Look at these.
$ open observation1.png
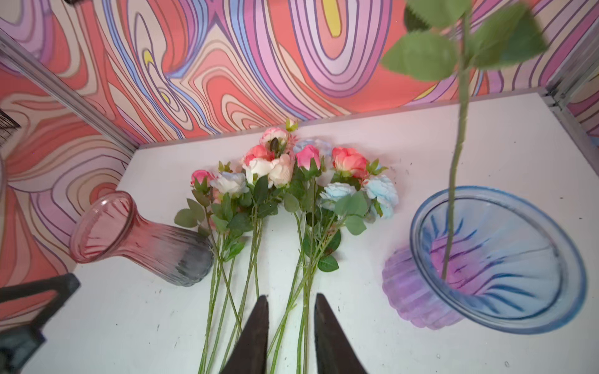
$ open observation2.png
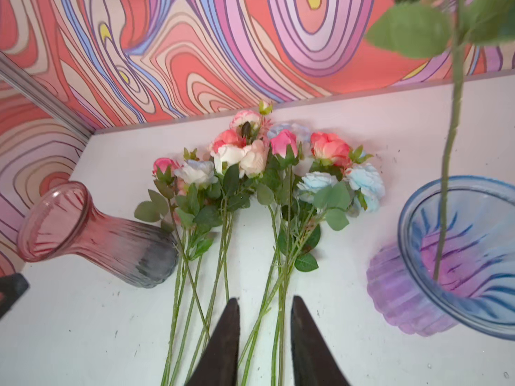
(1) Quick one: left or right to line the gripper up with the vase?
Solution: left
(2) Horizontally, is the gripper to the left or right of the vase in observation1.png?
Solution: right
